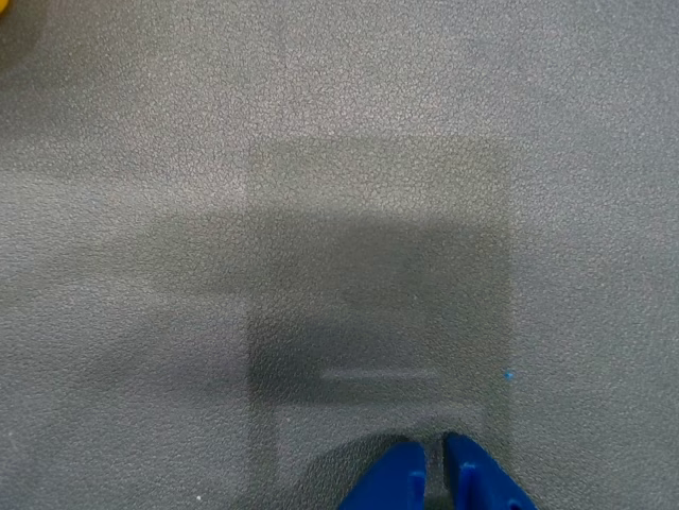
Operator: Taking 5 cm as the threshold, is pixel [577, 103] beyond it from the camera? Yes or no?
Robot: Yes
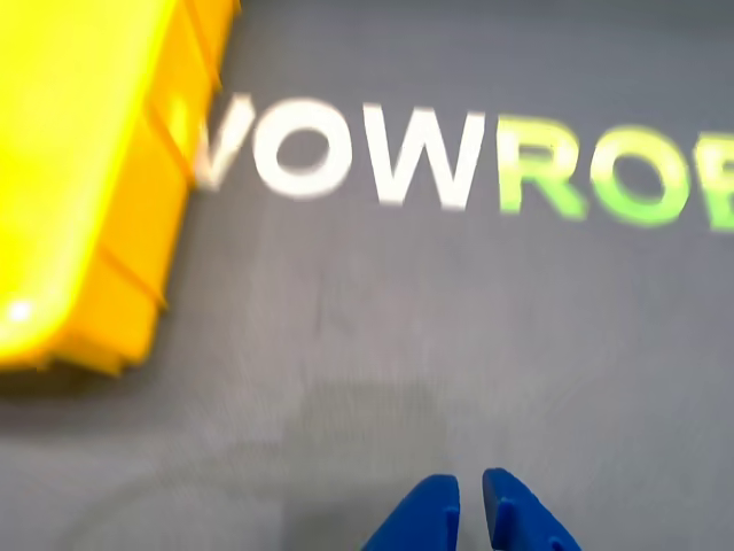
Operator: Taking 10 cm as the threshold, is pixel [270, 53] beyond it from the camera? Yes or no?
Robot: Yes
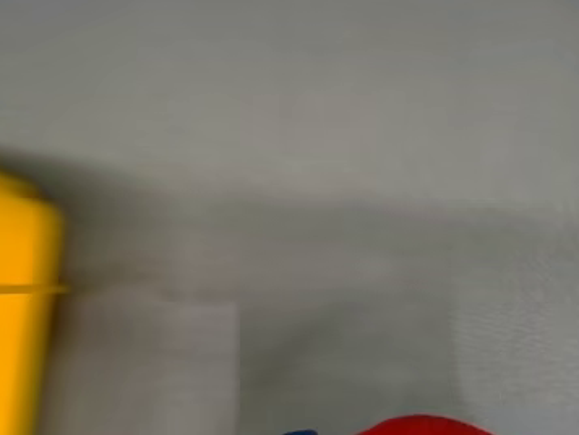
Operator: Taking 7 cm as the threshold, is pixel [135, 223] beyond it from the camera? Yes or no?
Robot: Yes
